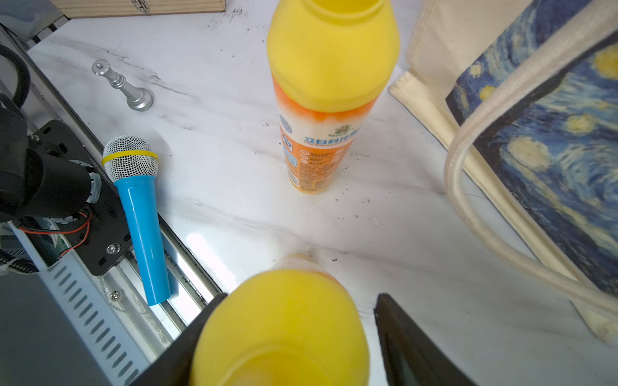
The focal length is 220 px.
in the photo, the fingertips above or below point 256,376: Above.
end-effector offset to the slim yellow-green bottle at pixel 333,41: Right: 1 centimeter / up: 10 centimeters / forward: 2 centimeters.
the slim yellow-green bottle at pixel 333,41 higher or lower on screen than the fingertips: Higher.
